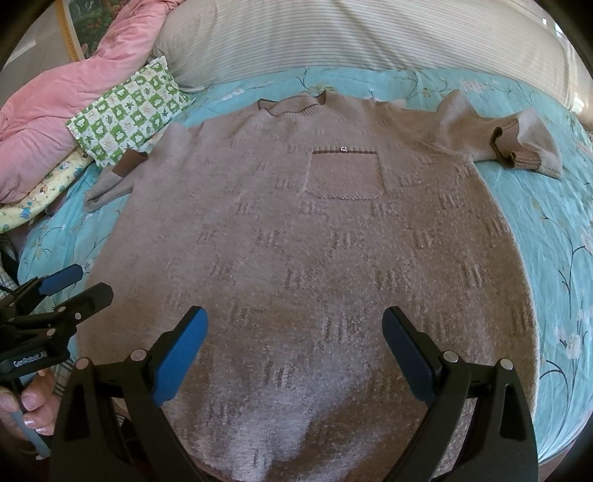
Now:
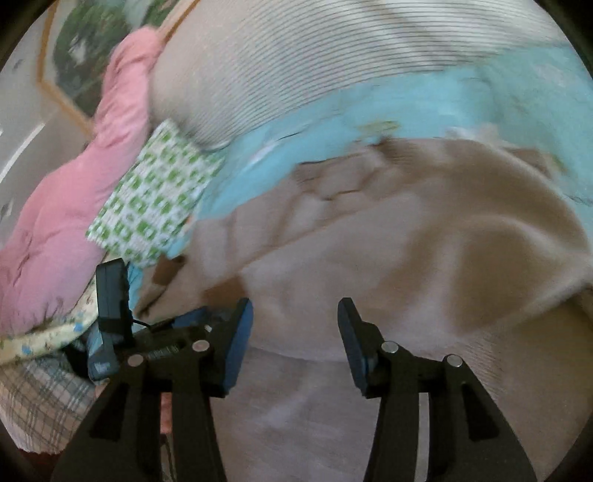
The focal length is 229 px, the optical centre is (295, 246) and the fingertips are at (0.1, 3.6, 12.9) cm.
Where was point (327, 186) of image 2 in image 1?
[277, 109]
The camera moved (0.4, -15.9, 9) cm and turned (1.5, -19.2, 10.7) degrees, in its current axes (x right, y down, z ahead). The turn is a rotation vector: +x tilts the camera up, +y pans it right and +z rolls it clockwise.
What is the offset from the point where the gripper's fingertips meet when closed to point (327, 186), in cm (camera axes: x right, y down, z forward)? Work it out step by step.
In image 1: (277, 109)
Lens distortion: too large to triangulate
Depth by eye ≈ 26.2 cm
Right of the camera ≈ 3.8 cm
Down from the camera ≈ -7.1 cm
Offset = (right, down, depth) - fingertips = (3.8, -7.1, 26.2) - (0.1, 3.6, 12.9) = (3.7, -10.7, 13.3) cm
Is that point where the fingertips would close? no
